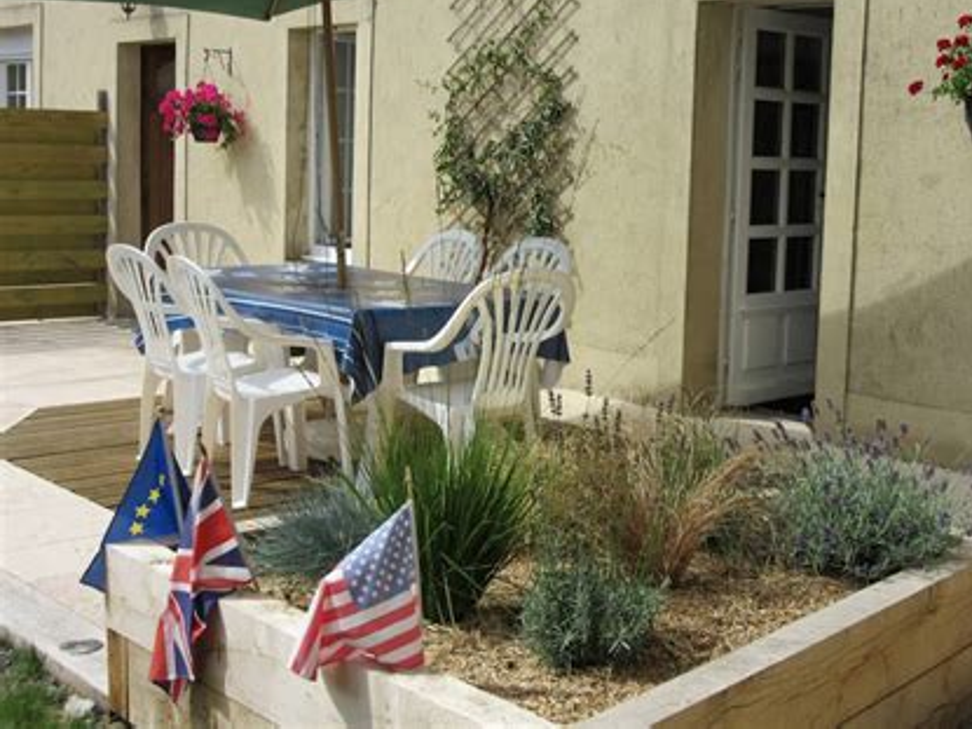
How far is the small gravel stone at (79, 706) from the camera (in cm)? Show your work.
Edge pixels: (63, 705), (96, 705)
True size ≈ 8.5 cm
Apparent size = 96 − 63 = 33 px
Focal length ≈ 1320 px
Distance = focal length × true size / apparent size = 1320 × 8.5 / 33 = 340.0 cm
